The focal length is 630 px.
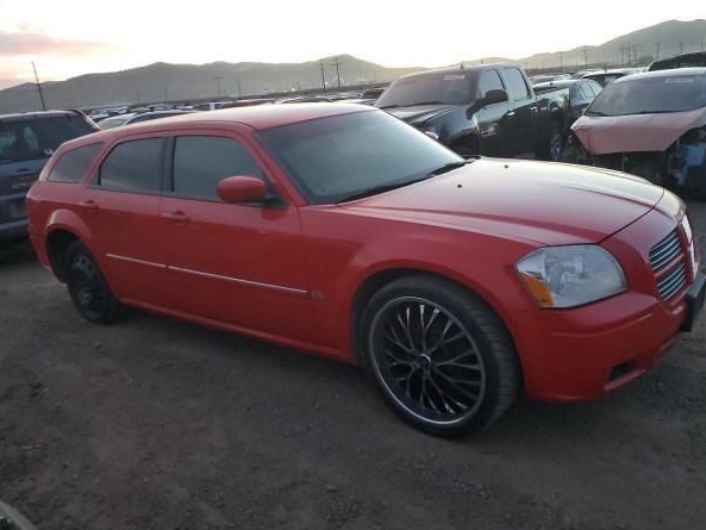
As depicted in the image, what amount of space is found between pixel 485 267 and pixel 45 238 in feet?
13.0

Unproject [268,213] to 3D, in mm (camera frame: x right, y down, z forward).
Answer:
(-468, -283, 3502)

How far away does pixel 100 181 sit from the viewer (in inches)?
185

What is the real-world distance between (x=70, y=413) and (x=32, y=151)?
4713 millimetres

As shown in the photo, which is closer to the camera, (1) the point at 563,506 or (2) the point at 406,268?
(1) the point at 563,506

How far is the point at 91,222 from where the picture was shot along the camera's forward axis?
471cm

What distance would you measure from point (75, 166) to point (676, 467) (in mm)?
4555

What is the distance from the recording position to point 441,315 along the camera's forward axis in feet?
9.68

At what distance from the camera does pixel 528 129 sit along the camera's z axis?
9.47 meters

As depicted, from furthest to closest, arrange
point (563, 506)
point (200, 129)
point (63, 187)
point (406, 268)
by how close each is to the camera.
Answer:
point (63, 187) → point (200, 129) → point (406, 268) → point (563, 506)

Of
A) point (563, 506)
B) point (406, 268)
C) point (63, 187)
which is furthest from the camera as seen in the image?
point (63, 187)

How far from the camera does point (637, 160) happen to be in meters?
7.15

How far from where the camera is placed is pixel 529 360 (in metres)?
2.75

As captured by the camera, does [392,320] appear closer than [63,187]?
Yes

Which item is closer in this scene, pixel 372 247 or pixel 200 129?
pixel 372 247

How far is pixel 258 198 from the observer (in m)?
3.42

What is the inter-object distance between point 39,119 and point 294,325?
566 cm

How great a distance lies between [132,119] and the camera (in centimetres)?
1411

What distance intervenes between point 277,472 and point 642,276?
189cm

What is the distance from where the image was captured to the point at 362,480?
2.87 metres

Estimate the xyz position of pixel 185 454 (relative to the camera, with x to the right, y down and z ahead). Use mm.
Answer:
(-852, 961, 3223)

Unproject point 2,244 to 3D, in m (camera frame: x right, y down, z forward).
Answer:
(-3.90, -0.23, 7.07)

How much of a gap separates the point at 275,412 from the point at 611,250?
1961mm
